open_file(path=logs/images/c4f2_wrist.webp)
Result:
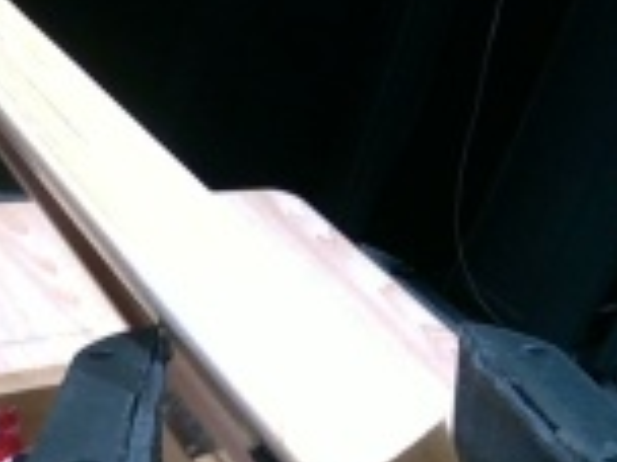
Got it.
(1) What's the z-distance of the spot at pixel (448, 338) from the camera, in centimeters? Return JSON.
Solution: {"result_cm": 61}
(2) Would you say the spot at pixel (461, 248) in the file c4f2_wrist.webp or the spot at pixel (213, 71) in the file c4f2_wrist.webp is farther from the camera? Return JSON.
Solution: {"result": "spot at pixel (461, 248) in the file c4f2_wrist.webp"}
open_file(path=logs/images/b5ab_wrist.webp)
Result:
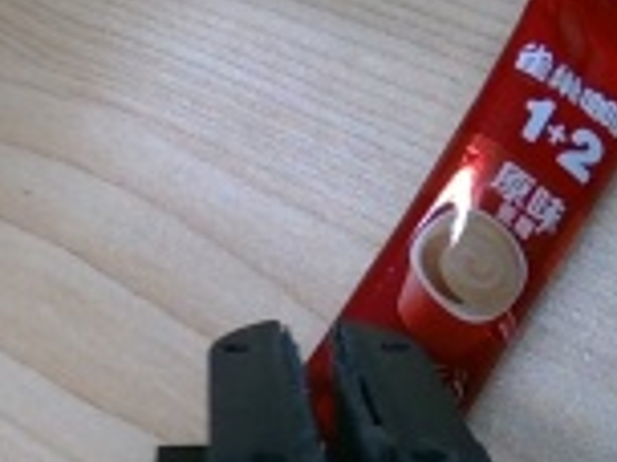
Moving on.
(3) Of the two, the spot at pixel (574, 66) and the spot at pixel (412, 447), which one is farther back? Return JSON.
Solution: {"result": "spot at pixel (574, 66)"}
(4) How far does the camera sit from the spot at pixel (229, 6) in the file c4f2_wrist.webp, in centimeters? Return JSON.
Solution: {"result_cm": 152}
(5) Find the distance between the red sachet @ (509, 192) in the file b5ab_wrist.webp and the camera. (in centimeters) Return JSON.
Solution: {"result_cm": 12}
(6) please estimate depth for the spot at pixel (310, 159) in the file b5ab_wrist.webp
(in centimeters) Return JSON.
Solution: {"result_cm": 14}
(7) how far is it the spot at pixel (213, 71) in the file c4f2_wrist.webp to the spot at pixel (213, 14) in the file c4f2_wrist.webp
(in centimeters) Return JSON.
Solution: {"result_cm": 10}
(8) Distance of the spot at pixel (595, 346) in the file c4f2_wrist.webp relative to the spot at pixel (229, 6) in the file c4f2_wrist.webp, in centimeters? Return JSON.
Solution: {"result_cm": 96}
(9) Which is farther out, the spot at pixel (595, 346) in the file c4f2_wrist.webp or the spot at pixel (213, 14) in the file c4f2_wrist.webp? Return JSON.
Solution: {"result": "spot at pixel (595, 346) in the file c4f2_wrist.webp"}
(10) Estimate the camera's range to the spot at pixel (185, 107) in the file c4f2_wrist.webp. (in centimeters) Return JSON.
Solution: {"result_cm": 158}
